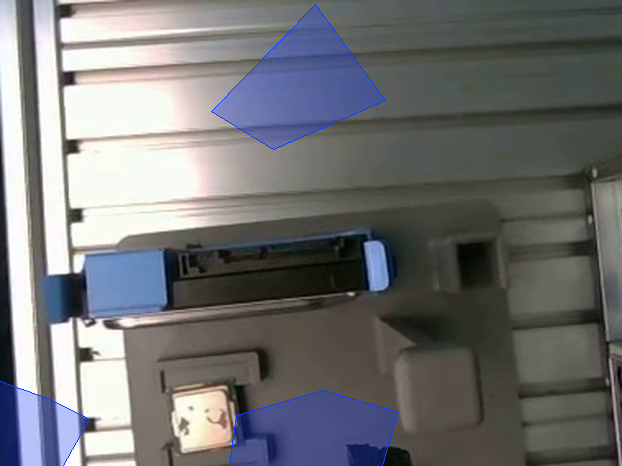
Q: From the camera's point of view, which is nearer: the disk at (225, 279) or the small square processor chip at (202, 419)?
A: The disk
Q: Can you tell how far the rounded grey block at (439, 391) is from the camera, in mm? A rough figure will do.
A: 227 millimetres
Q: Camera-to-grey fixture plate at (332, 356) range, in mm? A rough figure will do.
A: 366 millimetres
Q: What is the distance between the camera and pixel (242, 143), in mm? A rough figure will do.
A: 376 millimetres
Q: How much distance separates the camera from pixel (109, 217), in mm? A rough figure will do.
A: 375 millimetres
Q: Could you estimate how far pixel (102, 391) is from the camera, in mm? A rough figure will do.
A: 372 millimetres
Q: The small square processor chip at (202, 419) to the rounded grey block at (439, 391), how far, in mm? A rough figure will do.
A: 169 millimetres
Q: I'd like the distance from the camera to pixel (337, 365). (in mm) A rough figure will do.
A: 366 millimetres
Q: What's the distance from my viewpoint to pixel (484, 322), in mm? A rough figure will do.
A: 368 millimetres
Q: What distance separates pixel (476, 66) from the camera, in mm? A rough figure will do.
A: 376 millimetres
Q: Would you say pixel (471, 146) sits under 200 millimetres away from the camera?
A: No
